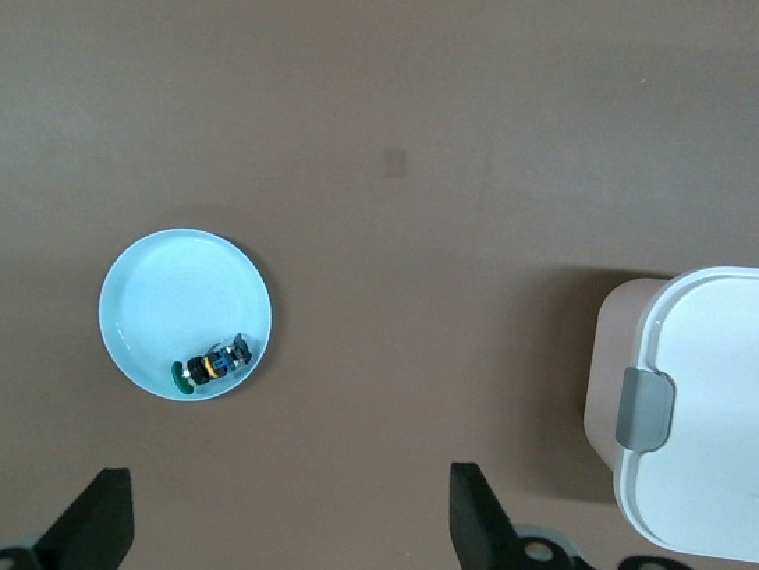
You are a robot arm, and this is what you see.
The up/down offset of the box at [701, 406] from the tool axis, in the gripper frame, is 65 mm down.
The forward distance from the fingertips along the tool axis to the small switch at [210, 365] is 385 mm.
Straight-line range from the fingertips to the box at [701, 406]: 398 mm.
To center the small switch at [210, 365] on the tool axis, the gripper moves 111 mm left and 68 mm down.
